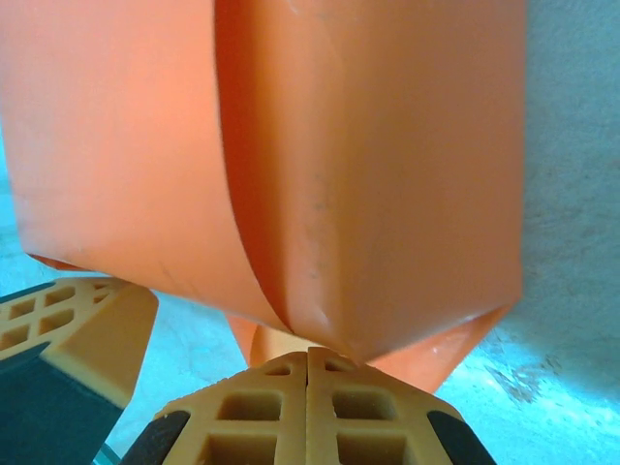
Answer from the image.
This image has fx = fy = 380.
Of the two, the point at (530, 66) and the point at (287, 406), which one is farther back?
The point at (530, 66)

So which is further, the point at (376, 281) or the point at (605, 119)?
The point at (605, 119)

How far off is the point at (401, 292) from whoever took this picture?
About 0.065 m

